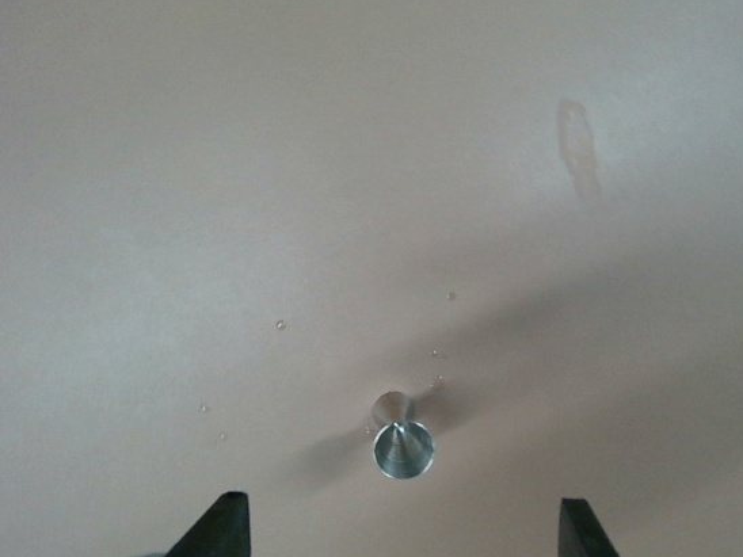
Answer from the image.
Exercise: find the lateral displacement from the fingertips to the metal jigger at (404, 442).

left 17 millimeters

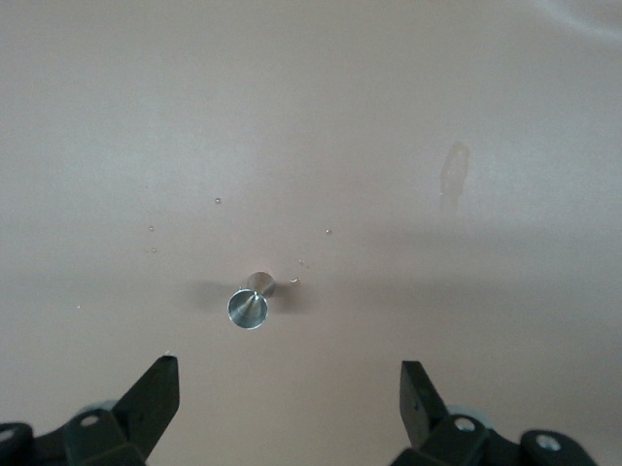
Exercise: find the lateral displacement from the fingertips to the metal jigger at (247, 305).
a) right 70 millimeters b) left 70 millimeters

b

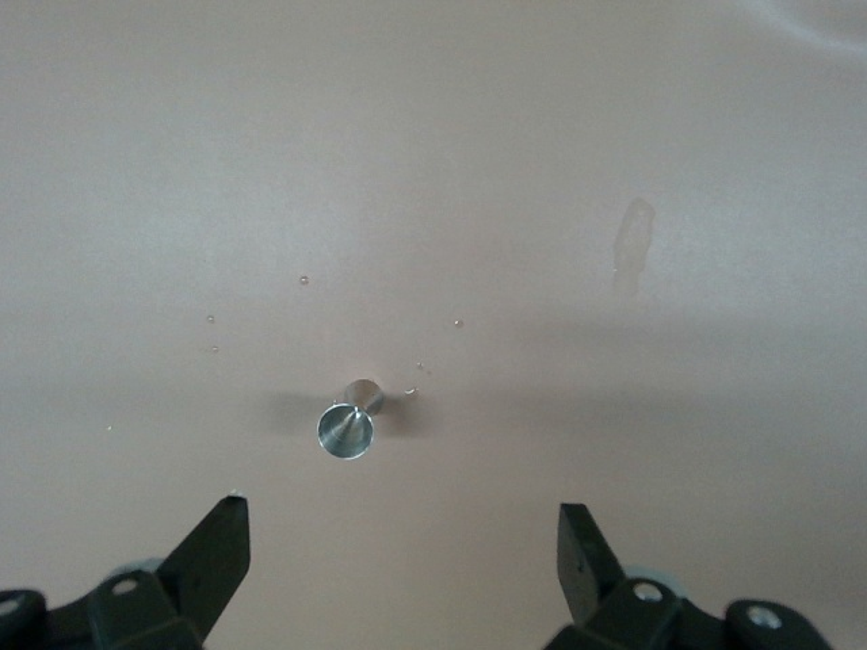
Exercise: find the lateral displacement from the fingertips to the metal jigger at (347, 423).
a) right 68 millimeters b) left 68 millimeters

b

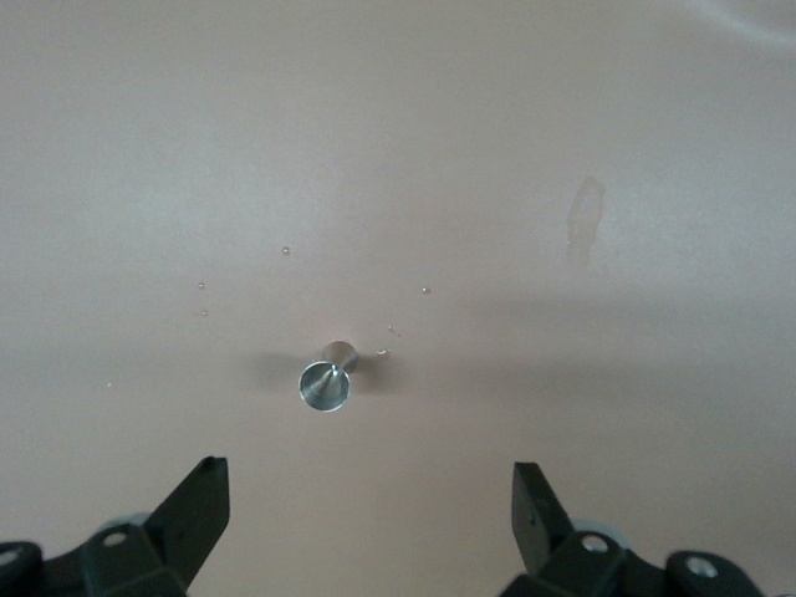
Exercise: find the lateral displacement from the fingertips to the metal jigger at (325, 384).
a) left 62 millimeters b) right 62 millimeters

a

